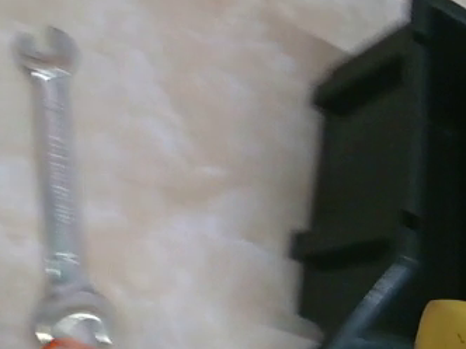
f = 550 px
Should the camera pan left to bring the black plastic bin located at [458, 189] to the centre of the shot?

no

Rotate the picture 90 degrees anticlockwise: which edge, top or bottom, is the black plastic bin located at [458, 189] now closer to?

top

